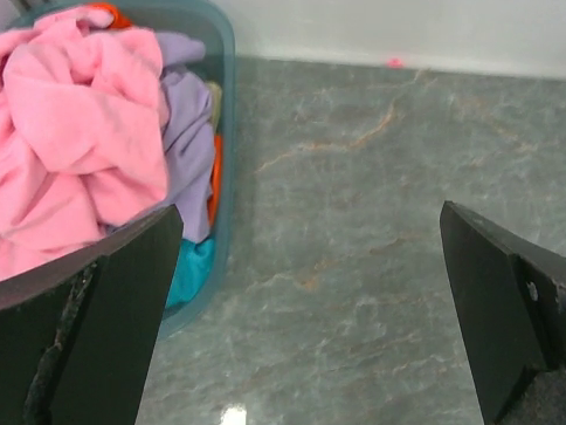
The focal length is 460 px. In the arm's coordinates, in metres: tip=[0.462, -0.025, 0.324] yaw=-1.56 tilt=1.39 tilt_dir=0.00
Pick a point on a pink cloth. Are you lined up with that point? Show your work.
Pink cloth: at (52, 112)
Spot straight below the gripper: (305, 342)
Gap right in the picture ≈ -0.173 m
Gap up in the picture ≈ 0.120 m
Picture right, in the arm's axes = (cos(yaw), sin(yaw)) = (cos(-1.56), sin(-1.56)) = (0.011, -1.000)
Picture up, in the arm's axes = (-sin(yaw), cos(yaw)) = (1.000, 0.011)
Move = gap right · picture right + gap up · picture up = -0.173 · (0.011, -1.000) + 0.120 · (1.000, 0.011) = (0.118, 0.174) m
Goal = tip + move = (0.462, -0.025) + (0.118, 0.174) = (0.580, 0.149) m
Length of the move = √(0.118² + 0.174²) = 0.210 m
Lined up (within 0.02 m)? 0.210 ≥ 0.02, so no
